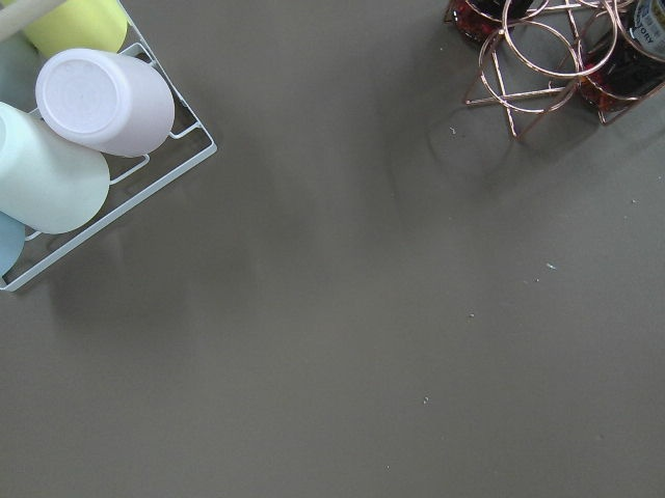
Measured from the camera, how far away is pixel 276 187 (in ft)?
1.463

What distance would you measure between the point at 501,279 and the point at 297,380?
0.661 feet

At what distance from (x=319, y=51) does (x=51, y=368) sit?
378 millimetres

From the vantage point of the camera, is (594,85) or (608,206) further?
(608,206)

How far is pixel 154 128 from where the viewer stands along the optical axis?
0.341 meters

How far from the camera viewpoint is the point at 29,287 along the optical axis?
16.76 inches

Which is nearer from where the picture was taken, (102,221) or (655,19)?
(655,19)

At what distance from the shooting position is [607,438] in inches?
16.21

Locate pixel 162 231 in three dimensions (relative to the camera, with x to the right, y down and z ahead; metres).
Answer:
(-0.154, -0.018, 0.437)

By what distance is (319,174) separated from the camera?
1.472ft

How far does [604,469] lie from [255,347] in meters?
0.315

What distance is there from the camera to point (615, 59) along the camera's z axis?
1.277 ft

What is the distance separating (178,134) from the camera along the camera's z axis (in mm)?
442

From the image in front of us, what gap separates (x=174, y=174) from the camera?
1.441 feet

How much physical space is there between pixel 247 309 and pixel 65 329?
0.158 m

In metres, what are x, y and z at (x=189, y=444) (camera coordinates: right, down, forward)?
(-0.120, 0.162, 0.405)

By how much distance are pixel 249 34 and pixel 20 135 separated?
0.257 meters

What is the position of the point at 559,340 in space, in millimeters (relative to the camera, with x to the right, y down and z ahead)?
(200, 79, 426)

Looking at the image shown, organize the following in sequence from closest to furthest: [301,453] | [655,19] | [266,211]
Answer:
[655,19] < [301,453] < [266,211]

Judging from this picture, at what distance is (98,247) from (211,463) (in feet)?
0.699

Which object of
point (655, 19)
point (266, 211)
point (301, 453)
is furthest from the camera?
point (266, 211)

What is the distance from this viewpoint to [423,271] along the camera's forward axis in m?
0.434

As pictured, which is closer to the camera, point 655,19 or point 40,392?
point 655,19
